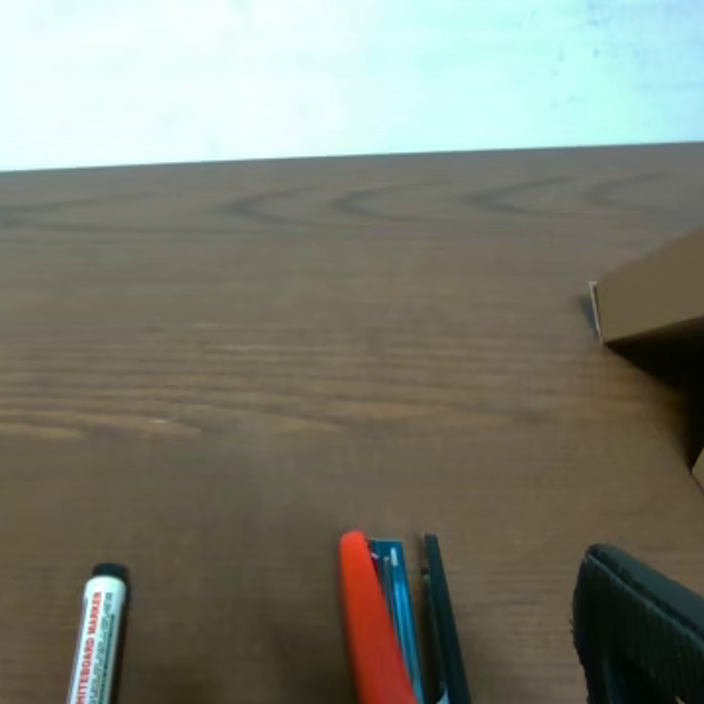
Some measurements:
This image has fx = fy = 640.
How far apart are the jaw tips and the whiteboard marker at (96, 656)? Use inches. My estimate: 6.4 in.
